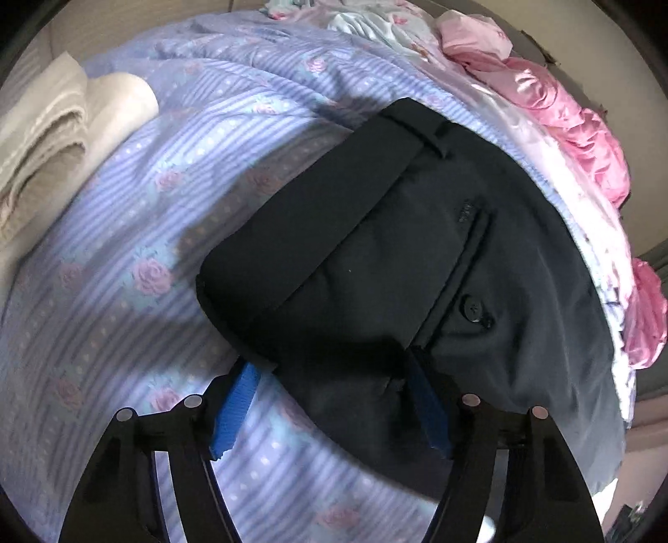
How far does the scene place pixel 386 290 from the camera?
11.1 centimetres

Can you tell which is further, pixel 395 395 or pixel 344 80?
pixel 344 80

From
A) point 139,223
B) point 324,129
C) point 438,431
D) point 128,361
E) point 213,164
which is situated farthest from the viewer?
point 324,129

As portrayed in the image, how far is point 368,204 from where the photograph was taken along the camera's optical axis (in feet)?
0.39

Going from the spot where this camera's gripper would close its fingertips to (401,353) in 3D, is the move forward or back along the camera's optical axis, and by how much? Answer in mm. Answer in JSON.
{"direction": "back", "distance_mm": 23}

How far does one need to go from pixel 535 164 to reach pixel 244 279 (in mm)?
398

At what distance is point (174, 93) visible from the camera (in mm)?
140

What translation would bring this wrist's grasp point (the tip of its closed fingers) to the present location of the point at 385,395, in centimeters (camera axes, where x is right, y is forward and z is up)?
(2.4, -2.8, -1.4)

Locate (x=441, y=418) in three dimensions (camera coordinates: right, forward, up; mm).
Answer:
(36, 69, -43)

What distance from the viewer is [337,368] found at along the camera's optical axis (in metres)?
0.10

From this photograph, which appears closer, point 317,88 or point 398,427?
point 398,427

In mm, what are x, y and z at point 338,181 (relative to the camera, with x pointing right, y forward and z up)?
(4, 117, 49)

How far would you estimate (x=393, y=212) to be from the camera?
123 millimetres

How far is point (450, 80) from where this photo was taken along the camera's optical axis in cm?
27.1

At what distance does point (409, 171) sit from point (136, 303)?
0.543 ft

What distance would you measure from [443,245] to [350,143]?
0.249 feet

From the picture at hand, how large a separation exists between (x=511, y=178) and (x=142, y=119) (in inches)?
11.78

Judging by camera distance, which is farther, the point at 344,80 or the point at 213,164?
the point at 344,80

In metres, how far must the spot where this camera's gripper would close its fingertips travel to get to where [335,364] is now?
0.03

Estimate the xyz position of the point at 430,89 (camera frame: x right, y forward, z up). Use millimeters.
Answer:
(110, 206, 213)

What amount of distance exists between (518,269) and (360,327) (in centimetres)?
12.8

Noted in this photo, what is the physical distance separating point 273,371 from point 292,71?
0.788ft

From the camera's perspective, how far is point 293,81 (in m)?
0.17

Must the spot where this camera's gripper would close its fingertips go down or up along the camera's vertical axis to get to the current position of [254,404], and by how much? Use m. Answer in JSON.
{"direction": "down", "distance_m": 0.022}

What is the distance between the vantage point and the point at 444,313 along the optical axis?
121mm

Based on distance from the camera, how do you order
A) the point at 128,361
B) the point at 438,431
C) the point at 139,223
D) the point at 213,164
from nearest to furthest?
1. the point at 438,431
2. the point at 128,361
3. the point at 139,223
4. the point at 213,164

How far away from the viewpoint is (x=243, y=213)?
0.13 meters
